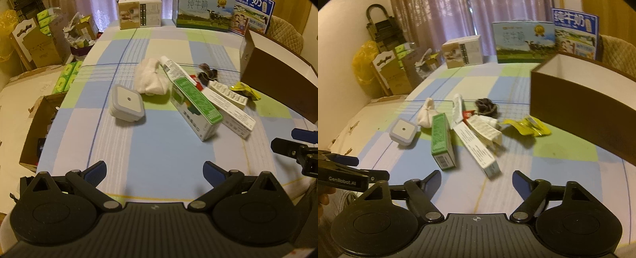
Pixel [366, 66] lies at roughly 108.1 centimetres from the camera.
Measured from the camera, the closer of the empty brown box at [582, 111] and pixel [534, 77] is the empty brown box at [582, 111].
Pixel [470, 131] appears at a camera distance of 28.9 centimetres.
Pixel [534, 77] and the empty brown box at [582, 111] sit about 12.1 centimetres from each other.
Measured from the camera, pixel [525, 59] is 58.8 centimetres away.
The depth of pixel [406, 80] exceeds that of pixel [477, 245] by 108.8 centimetres.
